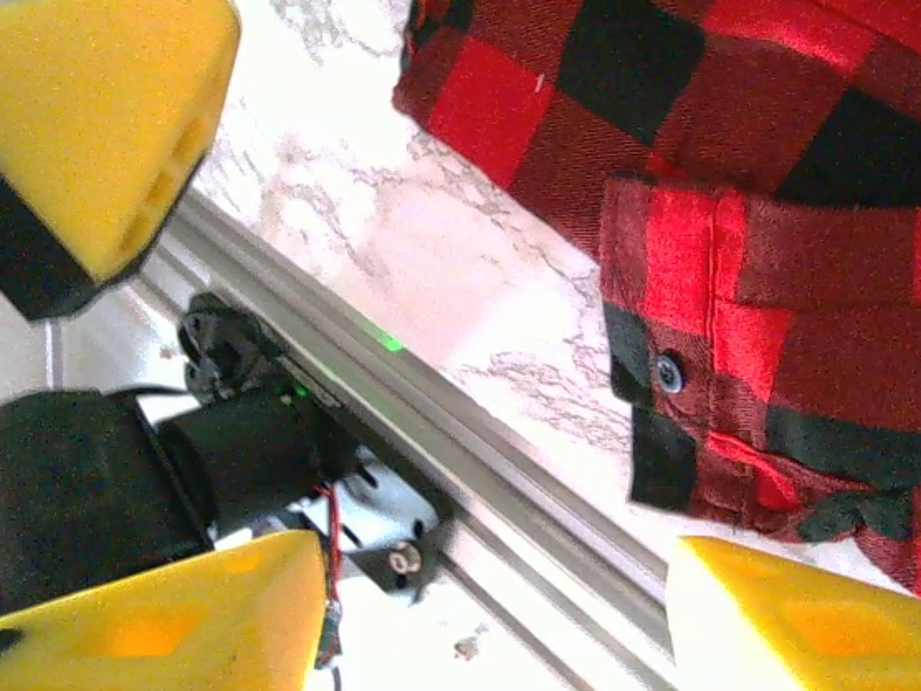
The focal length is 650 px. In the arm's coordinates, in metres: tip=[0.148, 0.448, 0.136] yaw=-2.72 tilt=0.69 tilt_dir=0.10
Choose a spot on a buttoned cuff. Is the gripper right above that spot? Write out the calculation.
Buttoned cuff: at (741, 362)
Going straight down, the gripper lands at: (738, 385)
Gap right in the image ≈ 0.001 m
Gap up in the image ≈ 0.006 m
Image right, in the arm's axes = (cos(yaw), sin(yaw)) = (cos(-2.72), sin(-2.72)) = (-0.912, -0.409)
Image up, in the arm's axes = (-sin(yaw), cos(yaw)) = (0.409, -0.912)
Move = gap right × image right + gap up × image up = 0.001 × (-0.912, -0.409) + 0.006 × (0.409, -0.912) = (0.002, -0.006) m
New position = tip + move = (0.148, 0.448) + (0.002, -0.006) = (0.150, 0.442) m
Distance to move = √(0.002² + (-0.006)²) = 0.006 m
Lined up (within 0.02 m)? 0.006 < 0.02, so yes
